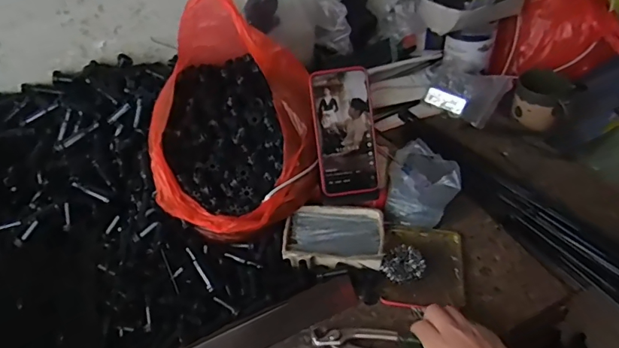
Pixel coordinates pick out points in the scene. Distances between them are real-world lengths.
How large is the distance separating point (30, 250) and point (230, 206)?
0.255 metres

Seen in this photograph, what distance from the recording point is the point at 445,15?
81.7cm

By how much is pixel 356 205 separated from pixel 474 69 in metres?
0.454

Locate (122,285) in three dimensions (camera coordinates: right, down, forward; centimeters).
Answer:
(-22.8, 13.6, 55.2)

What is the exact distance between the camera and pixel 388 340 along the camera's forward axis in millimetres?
497

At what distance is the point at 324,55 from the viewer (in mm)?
846

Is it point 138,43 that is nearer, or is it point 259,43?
point 259,43

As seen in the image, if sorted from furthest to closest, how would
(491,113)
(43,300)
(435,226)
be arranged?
(491,113) > (435,226) > (43,300)

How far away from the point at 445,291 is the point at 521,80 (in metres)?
0.432

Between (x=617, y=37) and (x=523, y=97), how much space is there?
0.222 metres

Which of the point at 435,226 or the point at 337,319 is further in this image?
the point at 435,226

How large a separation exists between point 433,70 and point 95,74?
0.595 meters

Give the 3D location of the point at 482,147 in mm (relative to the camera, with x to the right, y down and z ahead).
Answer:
(284, -43, 745)

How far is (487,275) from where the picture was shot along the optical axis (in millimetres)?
573

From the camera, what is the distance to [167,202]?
0.563m

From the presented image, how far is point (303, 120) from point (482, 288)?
31.1 centimetres

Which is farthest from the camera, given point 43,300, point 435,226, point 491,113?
point 491,113

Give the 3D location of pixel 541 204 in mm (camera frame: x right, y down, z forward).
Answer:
(313, 42, 616)

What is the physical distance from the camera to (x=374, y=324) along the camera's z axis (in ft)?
1.763

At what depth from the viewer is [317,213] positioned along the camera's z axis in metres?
0.623

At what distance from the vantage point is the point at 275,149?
1.965 ft

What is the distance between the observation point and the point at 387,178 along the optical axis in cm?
64.4

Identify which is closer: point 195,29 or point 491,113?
point 195,29
